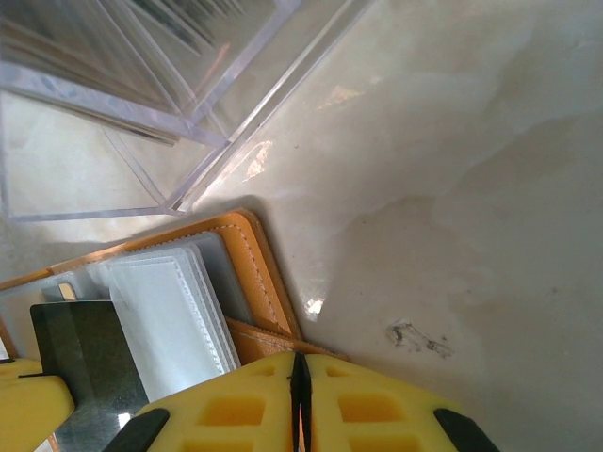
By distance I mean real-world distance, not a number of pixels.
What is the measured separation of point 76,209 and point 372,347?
11.7cm

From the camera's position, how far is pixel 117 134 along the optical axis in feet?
0.37

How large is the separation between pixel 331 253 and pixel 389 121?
3.1cm

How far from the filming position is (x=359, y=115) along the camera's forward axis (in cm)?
7.2

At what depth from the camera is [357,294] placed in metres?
0.08

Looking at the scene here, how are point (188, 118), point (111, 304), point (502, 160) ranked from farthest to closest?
point (111, 304), point (188, 118), point (502, 160)

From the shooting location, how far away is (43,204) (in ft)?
0.49

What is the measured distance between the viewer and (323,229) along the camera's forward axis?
8.4 centimetres

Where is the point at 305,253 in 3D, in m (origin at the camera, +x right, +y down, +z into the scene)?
(0.001, 0.006, 0.088)

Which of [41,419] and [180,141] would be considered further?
[41,419]

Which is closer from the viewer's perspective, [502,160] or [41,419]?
[502,160]

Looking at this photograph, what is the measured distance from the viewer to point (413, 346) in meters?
0.08

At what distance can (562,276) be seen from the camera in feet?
0.20

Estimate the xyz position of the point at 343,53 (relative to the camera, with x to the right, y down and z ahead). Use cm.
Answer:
(0.8, -3.4, 7.0)

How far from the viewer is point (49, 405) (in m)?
0.13

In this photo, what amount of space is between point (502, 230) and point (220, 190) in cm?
6.6

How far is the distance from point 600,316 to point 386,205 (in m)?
0.04

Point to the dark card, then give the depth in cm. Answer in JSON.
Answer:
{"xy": [85, 363], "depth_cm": 13.4}
